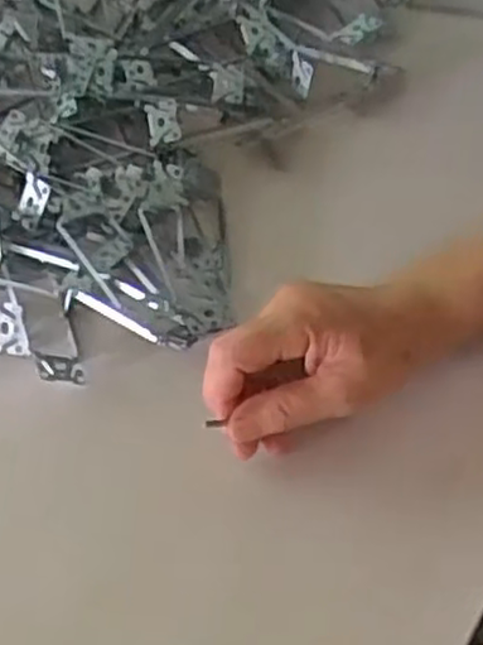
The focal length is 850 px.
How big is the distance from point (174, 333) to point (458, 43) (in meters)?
0.305

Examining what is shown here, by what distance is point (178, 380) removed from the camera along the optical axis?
0.507 meters

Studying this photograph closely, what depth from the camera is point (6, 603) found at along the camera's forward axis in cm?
47.5

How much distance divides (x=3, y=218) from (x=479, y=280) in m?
0.305

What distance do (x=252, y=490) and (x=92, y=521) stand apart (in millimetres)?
95

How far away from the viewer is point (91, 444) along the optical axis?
0.502 meters

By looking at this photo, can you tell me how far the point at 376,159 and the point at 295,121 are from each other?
62 millimetres

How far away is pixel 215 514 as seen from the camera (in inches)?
19.02

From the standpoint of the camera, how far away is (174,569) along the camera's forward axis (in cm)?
47.9

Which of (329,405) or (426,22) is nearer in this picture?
(329,405)

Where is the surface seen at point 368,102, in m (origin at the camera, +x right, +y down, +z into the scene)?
(0.089, -0.151, 0.600)

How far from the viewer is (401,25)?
2.085ft

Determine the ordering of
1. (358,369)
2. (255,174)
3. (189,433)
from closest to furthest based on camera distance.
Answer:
1. (358,369)
2. (189,433)
3. (255,174)

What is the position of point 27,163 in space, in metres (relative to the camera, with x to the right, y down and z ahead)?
(-0.140, -0.103, 0.576)

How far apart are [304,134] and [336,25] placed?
0.089 m

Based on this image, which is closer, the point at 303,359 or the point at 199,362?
the point at 303,359

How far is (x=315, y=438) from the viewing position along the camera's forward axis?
487mm

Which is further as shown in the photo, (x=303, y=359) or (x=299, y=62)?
(x=299, y=62)

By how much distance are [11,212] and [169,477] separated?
209 mm

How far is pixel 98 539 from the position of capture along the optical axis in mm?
485

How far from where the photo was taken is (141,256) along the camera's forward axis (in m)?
0.550

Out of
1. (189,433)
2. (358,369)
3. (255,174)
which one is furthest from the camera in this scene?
(255,174)

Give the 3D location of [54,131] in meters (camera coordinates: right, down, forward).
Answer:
(-0.121, -0.123, 0.574)
